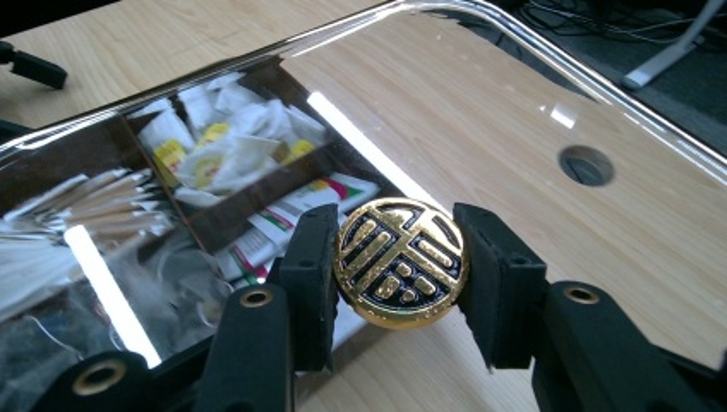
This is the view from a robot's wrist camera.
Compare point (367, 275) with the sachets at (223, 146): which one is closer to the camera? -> Point (367, 275)
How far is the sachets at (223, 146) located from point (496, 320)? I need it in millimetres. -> 244 millimeters
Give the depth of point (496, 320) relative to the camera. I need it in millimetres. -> 73 millimeters
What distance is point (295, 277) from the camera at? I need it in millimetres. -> 71 millimeters
